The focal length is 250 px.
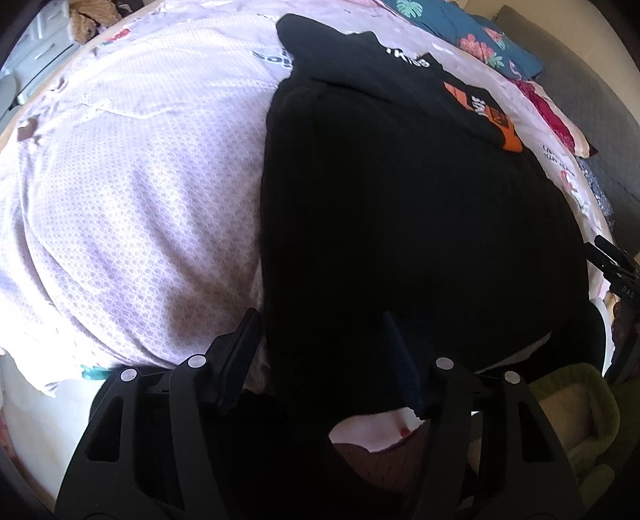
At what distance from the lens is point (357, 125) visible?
0.15m

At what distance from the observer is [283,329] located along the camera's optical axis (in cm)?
10.6

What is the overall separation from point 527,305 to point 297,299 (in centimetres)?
21.1

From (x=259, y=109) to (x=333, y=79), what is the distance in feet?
0.25

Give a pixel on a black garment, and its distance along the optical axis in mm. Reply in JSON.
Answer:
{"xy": [420, 224], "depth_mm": 142}

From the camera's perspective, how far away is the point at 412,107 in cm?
20.1

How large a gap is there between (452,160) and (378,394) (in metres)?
0.19

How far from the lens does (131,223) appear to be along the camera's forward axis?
0.330 ft

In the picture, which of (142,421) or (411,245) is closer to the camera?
(142,421)

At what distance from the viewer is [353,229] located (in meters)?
0.12

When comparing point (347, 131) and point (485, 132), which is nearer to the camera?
point (347, 131)

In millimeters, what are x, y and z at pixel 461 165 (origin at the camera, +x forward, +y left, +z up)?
(181, -125, 80)

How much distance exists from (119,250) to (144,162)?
56mm

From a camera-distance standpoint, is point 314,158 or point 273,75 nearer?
point 314,158

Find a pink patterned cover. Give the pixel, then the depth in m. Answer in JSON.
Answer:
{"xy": [140, 200], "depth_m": 0.105}

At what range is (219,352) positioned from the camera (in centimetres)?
7.8

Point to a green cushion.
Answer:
(576, 416)

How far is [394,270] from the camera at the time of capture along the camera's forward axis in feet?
0.42

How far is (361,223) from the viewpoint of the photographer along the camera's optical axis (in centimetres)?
12.7

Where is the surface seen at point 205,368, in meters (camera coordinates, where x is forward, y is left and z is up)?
(0.068, 0.037, -0.037)
